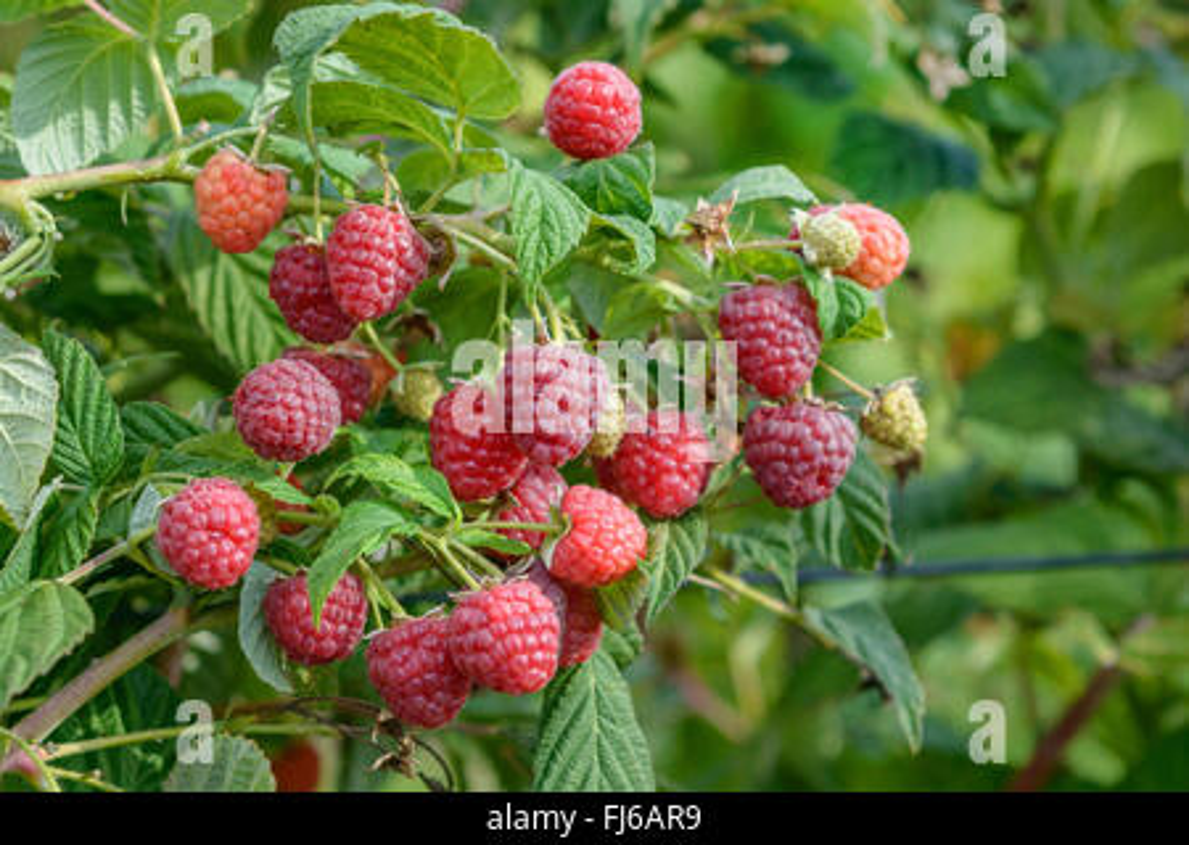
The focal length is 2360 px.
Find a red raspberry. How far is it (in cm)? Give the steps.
Pixel: (553, 400)
Endpoints: (550, 344), (556, 466)
Apparent span = √((556 − 550)² + (466 − 344)²) = 122 px
True span ≈ 2.2 cm
Distance from the camera = focal length × true span / apparent span = 2360 × 2.2 / 122 = 42.6 cm
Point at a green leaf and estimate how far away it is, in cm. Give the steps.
Pixel: (83, 415)
Endpoints: (64, 336), (99, 484)
Apparent span = √((99 − 64)² + (484 − 336)²) = 152 px
True span ≈ 3.0 cm
Distance from the camera = focal length × true span / apparent span = 2360 × 3.0 / 152 = 46.6 cm
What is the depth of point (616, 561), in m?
0.444
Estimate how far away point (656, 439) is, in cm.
45.9
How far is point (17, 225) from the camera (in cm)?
47.0
